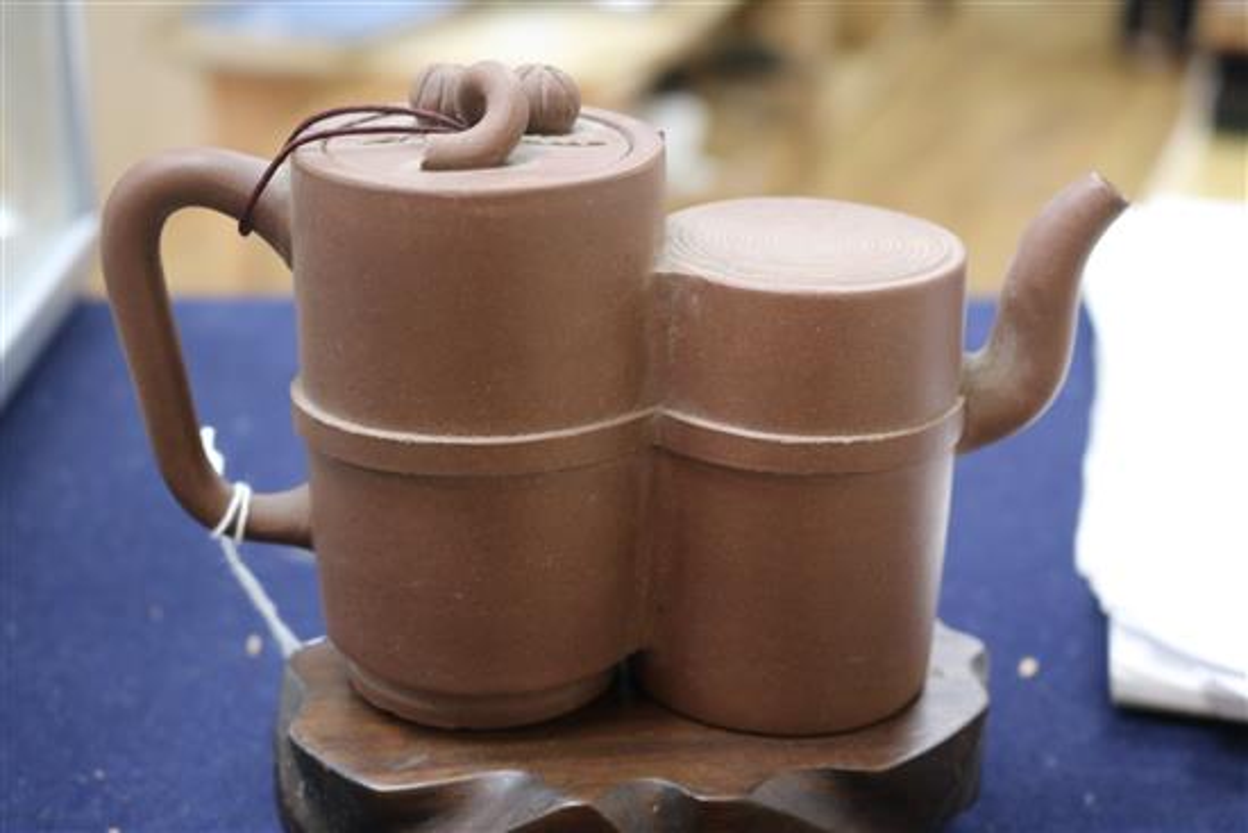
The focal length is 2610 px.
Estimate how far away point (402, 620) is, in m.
0.498
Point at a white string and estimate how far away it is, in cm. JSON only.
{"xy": [234, 557], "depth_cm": 54.5}
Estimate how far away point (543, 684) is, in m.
0.503
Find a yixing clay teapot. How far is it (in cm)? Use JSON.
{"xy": [609, 411], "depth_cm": 48.9}
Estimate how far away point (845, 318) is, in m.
0.482
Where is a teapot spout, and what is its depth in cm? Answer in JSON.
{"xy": [1035, 314], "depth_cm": 50.7}
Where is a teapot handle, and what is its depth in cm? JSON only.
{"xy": [157, 321], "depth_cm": 51.1}
